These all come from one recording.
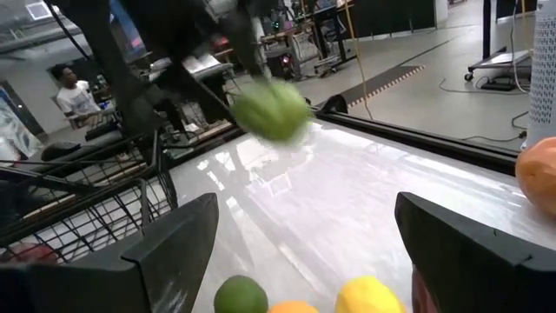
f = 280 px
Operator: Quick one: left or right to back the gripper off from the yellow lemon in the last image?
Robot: left
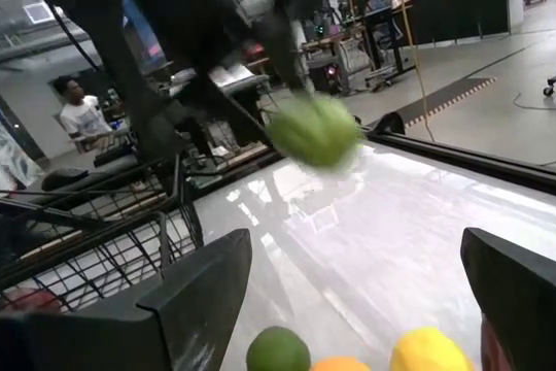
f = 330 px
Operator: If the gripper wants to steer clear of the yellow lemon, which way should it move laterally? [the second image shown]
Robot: left
